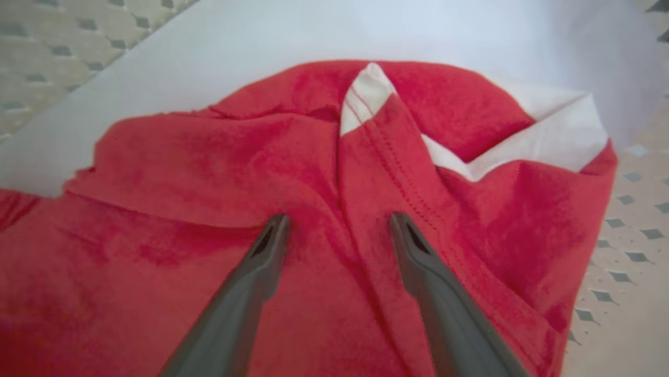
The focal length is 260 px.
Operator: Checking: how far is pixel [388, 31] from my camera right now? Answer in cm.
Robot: 12.0 centimetres, roughly.
